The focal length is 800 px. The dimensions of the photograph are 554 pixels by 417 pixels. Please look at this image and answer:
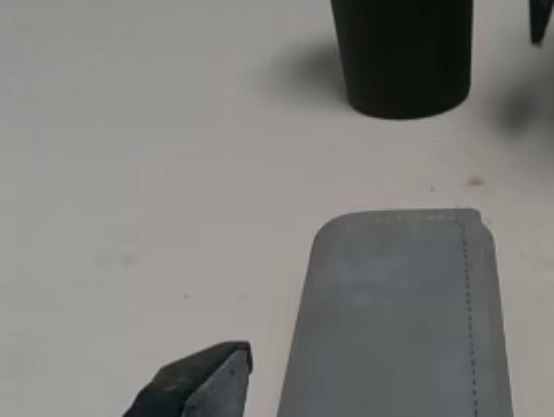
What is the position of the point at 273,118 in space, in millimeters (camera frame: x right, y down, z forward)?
(0, -42, 386)

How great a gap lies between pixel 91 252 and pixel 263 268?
70 millimetres

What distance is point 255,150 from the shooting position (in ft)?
1.182

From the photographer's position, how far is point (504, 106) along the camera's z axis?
36.0 centimetres

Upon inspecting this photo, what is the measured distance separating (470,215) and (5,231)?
0.191 m

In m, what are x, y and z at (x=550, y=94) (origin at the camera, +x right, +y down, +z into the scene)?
(0.130, -0.054, 0.364)

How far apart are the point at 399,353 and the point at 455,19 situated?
19.9cm

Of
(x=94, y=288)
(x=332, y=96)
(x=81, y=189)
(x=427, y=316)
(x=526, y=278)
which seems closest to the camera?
(x=427, y=316)

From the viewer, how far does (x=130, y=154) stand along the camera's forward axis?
377mm

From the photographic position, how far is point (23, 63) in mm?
505

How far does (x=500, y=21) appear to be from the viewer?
1.494 ft

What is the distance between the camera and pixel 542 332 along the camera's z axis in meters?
0.227

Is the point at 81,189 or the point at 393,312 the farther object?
the point at 81,189

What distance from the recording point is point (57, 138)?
15.92 inches

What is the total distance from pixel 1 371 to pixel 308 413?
0.120m

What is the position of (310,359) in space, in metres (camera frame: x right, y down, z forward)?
(0.009, 0.038, 0.199)

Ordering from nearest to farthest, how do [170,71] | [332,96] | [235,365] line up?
[235,365] → [332,96] → [170,71]

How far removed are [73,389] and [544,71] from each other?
0.269m

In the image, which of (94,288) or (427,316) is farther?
(94,288)

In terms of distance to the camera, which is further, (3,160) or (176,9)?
(176,9)

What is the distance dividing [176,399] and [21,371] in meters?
0.175

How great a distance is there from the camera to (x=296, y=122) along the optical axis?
378mm

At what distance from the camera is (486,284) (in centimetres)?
21.6
